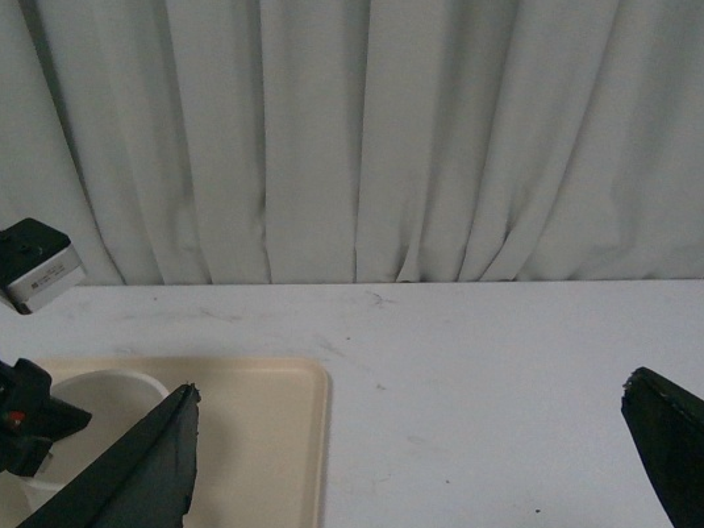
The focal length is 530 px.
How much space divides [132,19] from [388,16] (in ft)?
0.724

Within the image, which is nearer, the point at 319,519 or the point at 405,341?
the point at 319,519

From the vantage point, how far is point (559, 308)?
1.952 feet

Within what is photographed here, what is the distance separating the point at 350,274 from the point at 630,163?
1.080 feet

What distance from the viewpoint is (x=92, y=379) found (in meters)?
0.353

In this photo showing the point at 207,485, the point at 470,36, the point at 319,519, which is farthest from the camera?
the point at 470,36

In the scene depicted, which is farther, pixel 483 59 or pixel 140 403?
pixel 483 59

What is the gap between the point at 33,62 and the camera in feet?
1.573

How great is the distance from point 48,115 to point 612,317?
0.625m

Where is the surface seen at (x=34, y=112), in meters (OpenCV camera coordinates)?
(-0.306, -0.146, 0.500)

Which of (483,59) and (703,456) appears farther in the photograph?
(483,59)

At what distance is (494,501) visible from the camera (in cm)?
37.9

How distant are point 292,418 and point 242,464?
61mm

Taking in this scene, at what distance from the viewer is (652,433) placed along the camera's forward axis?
8.9 cm

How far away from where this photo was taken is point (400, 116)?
50.1 cm

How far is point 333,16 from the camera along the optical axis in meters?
0.459

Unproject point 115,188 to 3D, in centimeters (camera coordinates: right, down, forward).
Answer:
(-25.4, -8.0, 55.8)

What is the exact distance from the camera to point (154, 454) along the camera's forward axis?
0.083 metres

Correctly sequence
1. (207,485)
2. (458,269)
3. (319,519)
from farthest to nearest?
(458,269), (207,485), (319,519)

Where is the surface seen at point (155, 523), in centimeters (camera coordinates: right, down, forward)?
(-3.1, 4.1, 8.1)

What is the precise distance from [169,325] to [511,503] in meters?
0.386

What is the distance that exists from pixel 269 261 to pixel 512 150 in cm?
29.4

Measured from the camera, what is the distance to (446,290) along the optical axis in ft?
2.062
